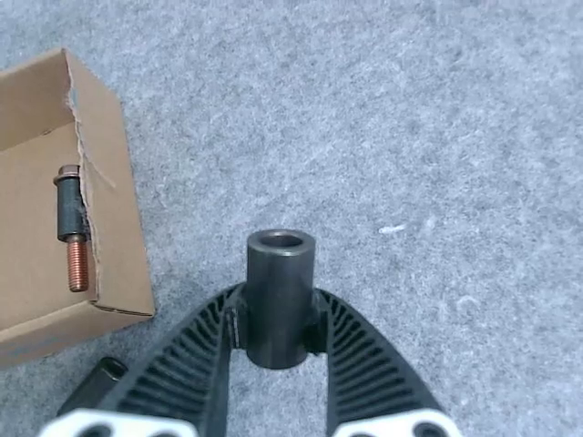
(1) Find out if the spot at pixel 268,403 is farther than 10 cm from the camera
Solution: Yes.
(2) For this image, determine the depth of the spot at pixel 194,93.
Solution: 0.263 m.
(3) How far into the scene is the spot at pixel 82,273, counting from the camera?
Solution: 0.232 m.
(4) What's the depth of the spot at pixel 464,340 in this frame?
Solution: 0.189 m.
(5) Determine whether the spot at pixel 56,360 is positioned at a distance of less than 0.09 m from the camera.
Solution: No.
